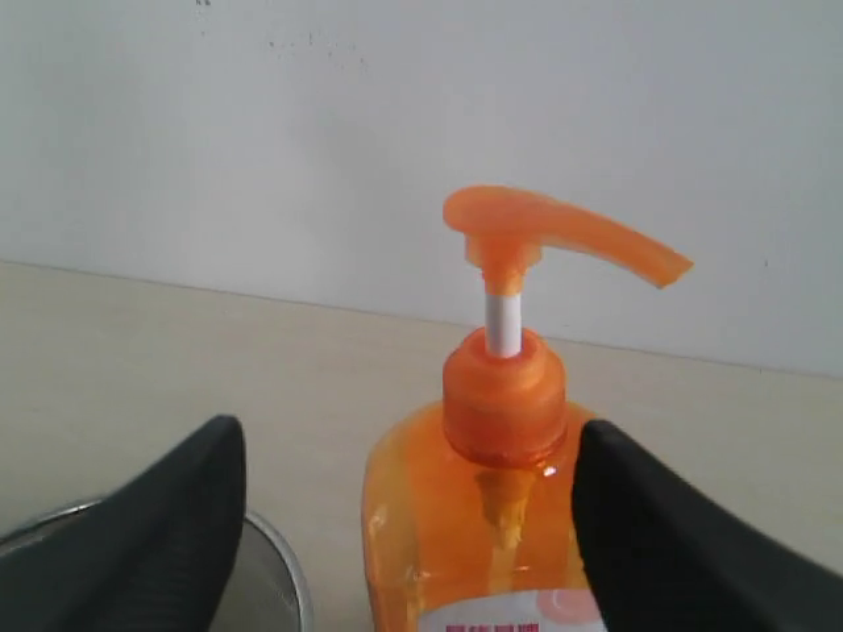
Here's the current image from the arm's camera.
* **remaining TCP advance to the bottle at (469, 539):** 5 centimetres
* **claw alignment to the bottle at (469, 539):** Right by 2 centimetres; down by 6 centimetres
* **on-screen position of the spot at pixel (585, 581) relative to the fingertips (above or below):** Below
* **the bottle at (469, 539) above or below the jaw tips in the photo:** Below
